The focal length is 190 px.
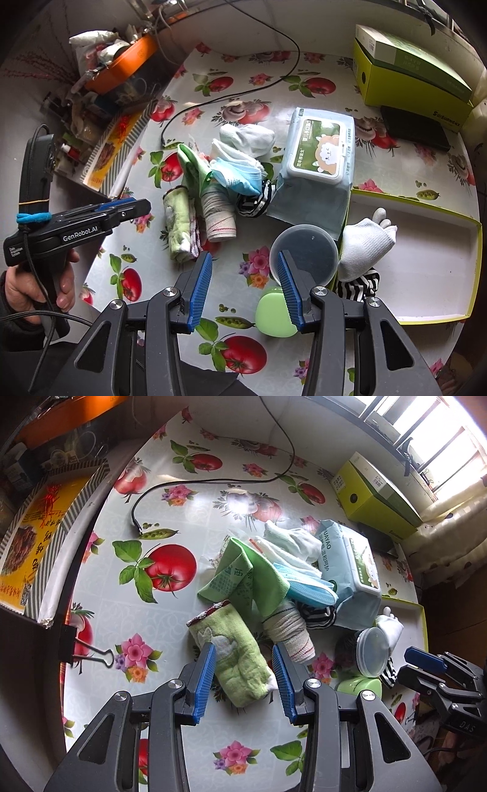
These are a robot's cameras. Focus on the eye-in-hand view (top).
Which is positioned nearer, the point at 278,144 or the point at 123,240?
the point at 278,144

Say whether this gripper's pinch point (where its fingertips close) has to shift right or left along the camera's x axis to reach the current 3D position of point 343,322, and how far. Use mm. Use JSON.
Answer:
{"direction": "right", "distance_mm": 38}

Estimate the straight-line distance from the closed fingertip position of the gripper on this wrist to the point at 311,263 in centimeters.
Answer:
8.3

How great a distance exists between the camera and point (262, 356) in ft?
0.646

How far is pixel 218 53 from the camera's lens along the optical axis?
42.7 cm

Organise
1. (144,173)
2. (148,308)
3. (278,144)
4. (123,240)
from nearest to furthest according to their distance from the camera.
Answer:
1. (148,308)
2. (278,144)
3. (123,240)
4. (144,173)

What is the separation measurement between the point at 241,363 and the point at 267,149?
315 millimetres

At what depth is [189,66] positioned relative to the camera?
0.400 meters

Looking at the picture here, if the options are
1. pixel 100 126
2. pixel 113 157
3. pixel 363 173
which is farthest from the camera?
pixel 100 126

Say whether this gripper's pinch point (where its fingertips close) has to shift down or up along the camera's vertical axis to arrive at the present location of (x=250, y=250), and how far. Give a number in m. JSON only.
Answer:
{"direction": "down", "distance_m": 0.024}

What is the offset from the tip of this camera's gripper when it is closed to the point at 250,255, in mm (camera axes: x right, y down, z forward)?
(9, 30, 122)

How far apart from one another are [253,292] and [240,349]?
0.092 m

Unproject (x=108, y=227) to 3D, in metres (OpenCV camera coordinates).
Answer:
(-0.116, 0.017, 0.130)

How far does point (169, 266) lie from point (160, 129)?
324mm

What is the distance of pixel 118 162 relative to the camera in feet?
1.374

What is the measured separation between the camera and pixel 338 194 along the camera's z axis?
18.6 cm

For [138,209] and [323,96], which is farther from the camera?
[323,96]

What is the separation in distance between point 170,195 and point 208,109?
229 millimetres

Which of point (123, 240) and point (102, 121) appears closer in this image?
point (123, 240)

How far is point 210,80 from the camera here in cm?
41.9

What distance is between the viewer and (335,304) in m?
0.066

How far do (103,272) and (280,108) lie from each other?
1.700ft

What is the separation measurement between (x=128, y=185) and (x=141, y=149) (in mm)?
94

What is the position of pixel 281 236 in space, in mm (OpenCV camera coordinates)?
(39, 30, 187)

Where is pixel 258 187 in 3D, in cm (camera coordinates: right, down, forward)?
(1.9, -2.5, 23.3)

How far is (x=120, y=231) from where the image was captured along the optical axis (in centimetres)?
35.2

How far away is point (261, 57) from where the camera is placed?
40.3 cm
